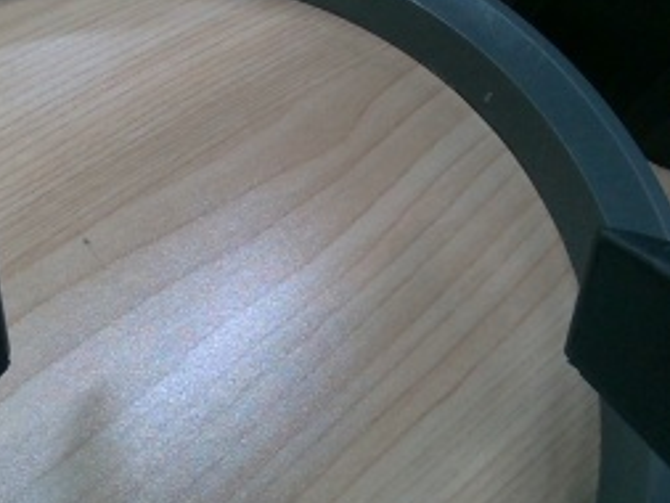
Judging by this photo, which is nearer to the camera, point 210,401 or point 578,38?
point 210,401

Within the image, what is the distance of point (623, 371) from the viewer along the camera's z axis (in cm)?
8.8

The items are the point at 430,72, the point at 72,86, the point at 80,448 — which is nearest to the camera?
the point at 80,448

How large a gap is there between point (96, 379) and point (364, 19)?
133 mm

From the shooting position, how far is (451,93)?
0.18m

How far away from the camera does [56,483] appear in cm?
11.2

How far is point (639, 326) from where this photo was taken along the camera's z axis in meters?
0.09

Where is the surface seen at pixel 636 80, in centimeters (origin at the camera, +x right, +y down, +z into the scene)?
(7.7, -4.4, 16.1)

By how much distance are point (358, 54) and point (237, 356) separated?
10.2cm

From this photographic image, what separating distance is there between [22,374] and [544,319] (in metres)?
0.12

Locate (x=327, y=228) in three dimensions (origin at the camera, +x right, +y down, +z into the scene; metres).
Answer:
(-0.003, -0.006, 0.150)

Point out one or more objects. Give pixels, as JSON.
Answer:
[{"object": "ring", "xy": [517, 91]}]

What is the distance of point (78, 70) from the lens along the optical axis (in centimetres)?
16.1

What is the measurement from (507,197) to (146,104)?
0.10 m

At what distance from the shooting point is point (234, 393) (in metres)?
0.13

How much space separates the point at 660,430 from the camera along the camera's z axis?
0.272 feet

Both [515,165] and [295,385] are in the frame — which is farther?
[515,165]

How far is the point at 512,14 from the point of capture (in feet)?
0.54
